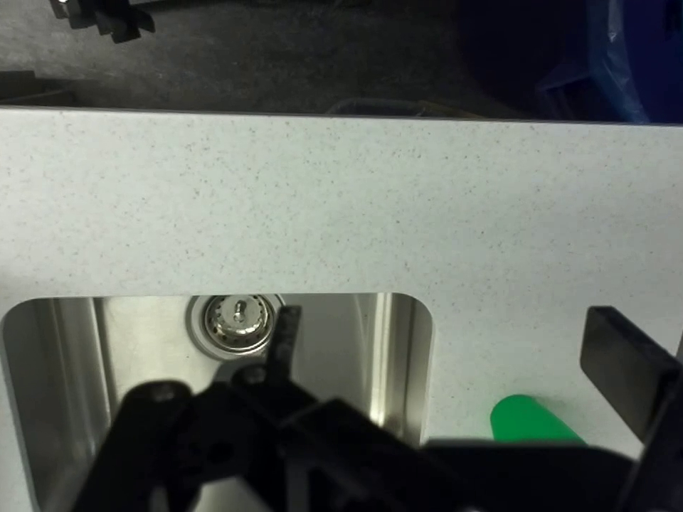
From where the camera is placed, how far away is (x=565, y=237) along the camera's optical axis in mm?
471

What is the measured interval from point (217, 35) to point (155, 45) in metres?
0.132

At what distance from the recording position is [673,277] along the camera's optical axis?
1.640 ft

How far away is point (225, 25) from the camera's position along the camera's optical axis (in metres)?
1.110

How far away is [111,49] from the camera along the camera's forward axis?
3.601 feet

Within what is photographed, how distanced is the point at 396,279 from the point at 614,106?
391 mm

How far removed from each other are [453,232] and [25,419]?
43.3cm

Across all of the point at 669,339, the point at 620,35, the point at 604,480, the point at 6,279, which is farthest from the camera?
the point at 620,35

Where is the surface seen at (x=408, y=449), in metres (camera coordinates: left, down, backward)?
(-0.011, 0.032, -0.086)

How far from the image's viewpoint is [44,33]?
3.519ft

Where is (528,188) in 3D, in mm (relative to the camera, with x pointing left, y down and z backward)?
(-161, -58, -451)

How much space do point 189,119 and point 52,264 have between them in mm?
165

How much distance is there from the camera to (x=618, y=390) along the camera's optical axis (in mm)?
140

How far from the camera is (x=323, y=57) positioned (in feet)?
3.791

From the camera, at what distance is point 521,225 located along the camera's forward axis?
0.462 metres

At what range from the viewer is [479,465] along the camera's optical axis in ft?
0.298

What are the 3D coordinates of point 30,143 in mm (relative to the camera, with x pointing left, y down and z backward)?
(232, -84, -390)

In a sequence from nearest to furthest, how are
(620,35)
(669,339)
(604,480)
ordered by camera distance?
(604,480) < (669,339) < (620,35)

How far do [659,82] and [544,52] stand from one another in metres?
0.453

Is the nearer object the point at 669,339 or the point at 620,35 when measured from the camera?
the point at 669,339

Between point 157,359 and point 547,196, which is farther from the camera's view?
point 157,359

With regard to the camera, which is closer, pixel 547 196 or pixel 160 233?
pixel 160 233

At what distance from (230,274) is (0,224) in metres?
0.181
